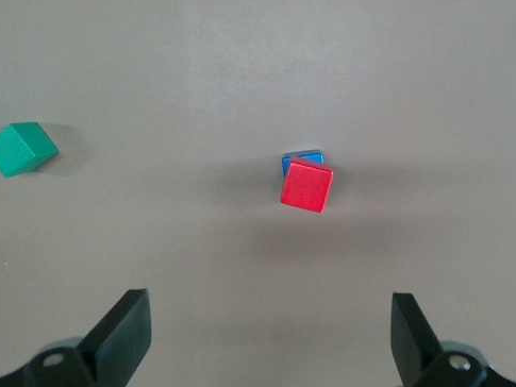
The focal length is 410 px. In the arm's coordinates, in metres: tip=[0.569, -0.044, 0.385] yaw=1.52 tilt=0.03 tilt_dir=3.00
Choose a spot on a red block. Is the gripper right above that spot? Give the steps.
Red block: pixel (310, 179)
Going straight down, the gripper lands at: (288, 183)
Gap right in the image ≈ 0.024 m
Gap up in the image ≈ 0.004 m
Image right, in the arm's axes = (cos(yaw), sin(yaw)) = (cos(1.52), sin(1.52)) = (0.051, 0.999)
Image up, in the arm's axes = (-sin(yaw), cos(yaw)) = (-0.999, 0.051)
Move = gap right · image right + gap up · image up = 0.024 · (0.051, 0.999) + 0.004 · (-0.999, 0.051) = (-0.003, 0.024) m
Target = tip + move = (0.569, -0.044) + (-0.003, 0.024) = (0.566, -0.020) m
Distance to move = √((-0.003)² + 0.024²) = 0.024 m
Lined up (within 0.02 m)? 0.024 ≥ 0.02, so no
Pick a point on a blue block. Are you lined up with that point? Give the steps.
Blue block: pixel (314, 155)
Going straight down, the gripper lands at: (288, 183)
Gap right in the image ≈ 0.031 m
Gap up in the image ≈ 0.026 m
Image right, in the arm's axes = (cos(yaw), sin(yaw)) = (cos(1.52), sin(1.52)) = (0.051, 0.999)
Image up, in the arm's axes = (-sin(yaw), cos(yaw)) = (-0.999, 0.051)
Move = gap right · image right + gap up · image up = 0.031 · (0.051, 0.999) + 0.026 · (-0.999, 0.051) = (-0.024, 0.032) m
Target = tip + move = (0.569, -0.044) + (-0.024, 0.032) = (0.545, -0.012) m
Distance to move = √((-0.024)² + 0.032²) = 0.040 m
Lined up (within 0.02 m)? 0.040 ≥ 0.02, so no
